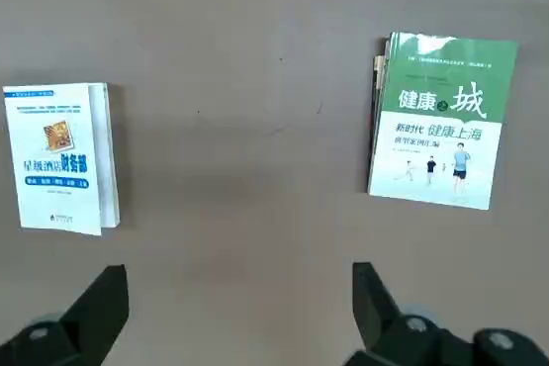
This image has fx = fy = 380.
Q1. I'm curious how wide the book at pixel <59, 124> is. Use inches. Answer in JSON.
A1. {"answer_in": 6}

